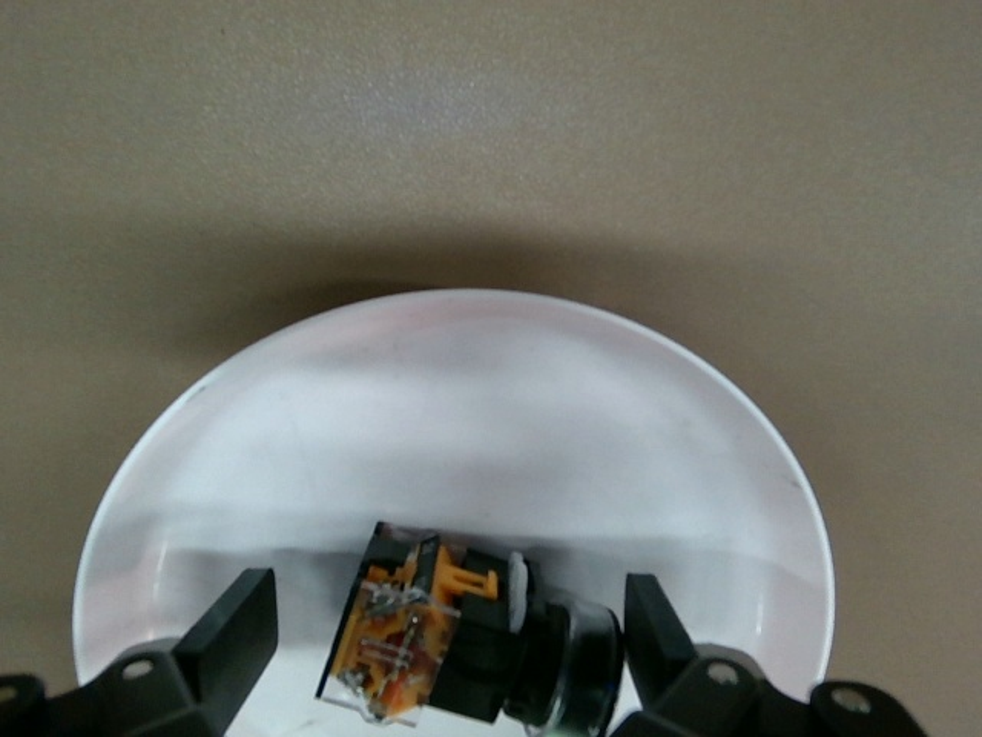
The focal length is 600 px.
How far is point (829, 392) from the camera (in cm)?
15.1
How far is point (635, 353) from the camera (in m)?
0.136
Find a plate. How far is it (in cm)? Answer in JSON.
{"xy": [547, 429], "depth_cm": 14.9}
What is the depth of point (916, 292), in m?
0.146
